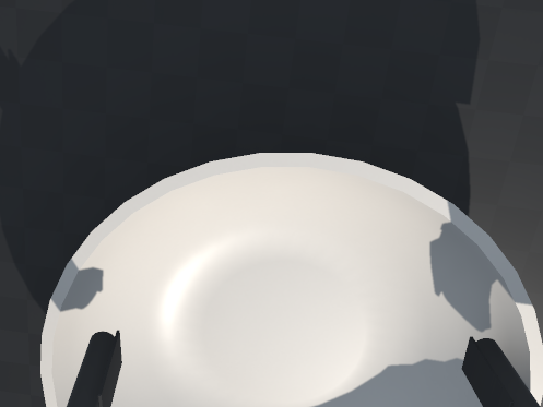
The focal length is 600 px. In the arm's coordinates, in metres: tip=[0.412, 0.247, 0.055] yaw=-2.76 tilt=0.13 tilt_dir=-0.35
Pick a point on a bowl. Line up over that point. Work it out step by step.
Bowl: at (292, 360)
Where the gripper would land: (293, 302)
Error right in the picture: about 0.001 m
Error up in the picture: about -0.019 m
Picture right, in the arm's axes = (cos(yaw), sin(yaw)) = (cos(-2.76), sin(-2.76)) = (-0.928, -0.372)
Picture up, in the arm's axes = (-sin(yaw), cos(yaw)) = (0.372, -0.928)
Move = error right * picture right + error up * picture up = 0.001 * (-0.928, -0.372) + (-0.019) * (0.372, -0.928) = (-0.008, 0.017) m
New position = tip + move = (0.412, 0.247) + (-0.008, 0.017) = (0.404, 0.264) m
Length of the move = sqrt((-0.008)^2 + 0.017^2) = 0.019 m
Already lined up (within 0.02 m)? 0.019 < 0.02, so yes
